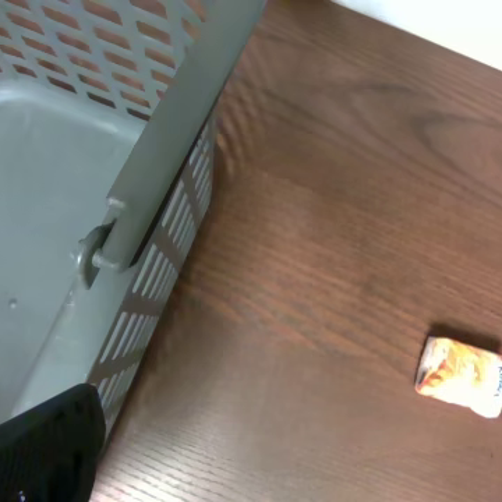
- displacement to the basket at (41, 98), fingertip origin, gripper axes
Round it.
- left by 24 cm, up by 2 cm and forward by 34 cm
